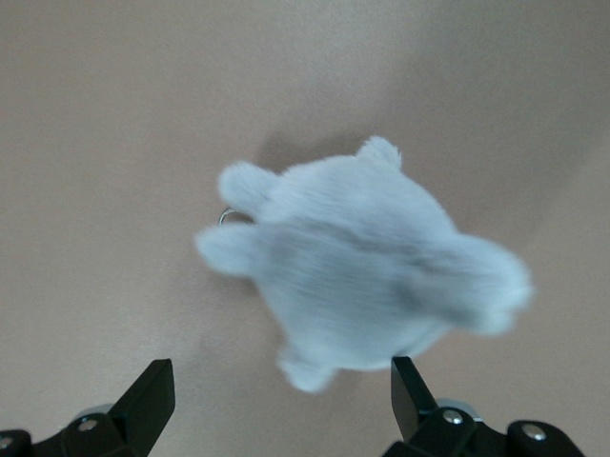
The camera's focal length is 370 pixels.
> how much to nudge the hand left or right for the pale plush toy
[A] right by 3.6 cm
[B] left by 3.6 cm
A
